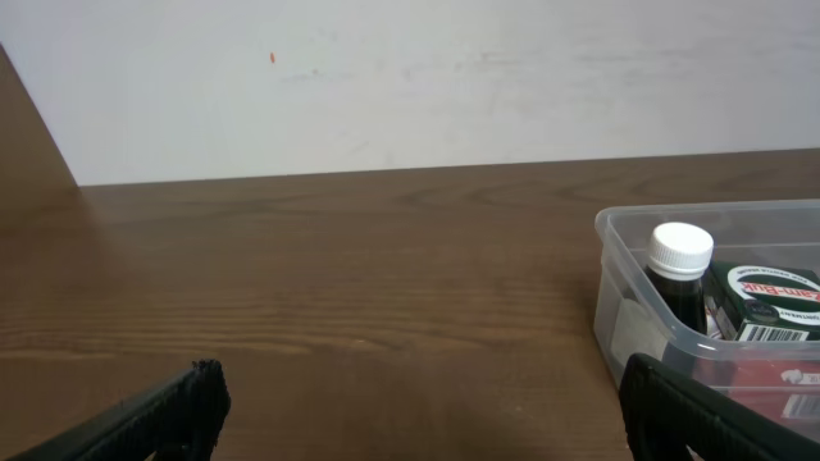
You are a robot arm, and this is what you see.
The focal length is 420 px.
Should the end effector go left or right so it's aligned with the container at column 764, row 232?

Right, as far as I can tell.

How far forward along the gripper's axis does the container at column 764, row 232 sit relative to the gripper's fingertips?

Approximately 194 mm.

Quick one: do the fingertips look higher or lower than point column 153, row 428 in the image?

In the image, the fingertips appear higher than point column 153, row 428.

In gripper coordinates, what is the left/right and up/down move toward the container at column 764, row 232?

You'd move 251 mm to the right and 58 mm down.

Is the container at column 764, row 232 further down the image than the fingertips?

No.

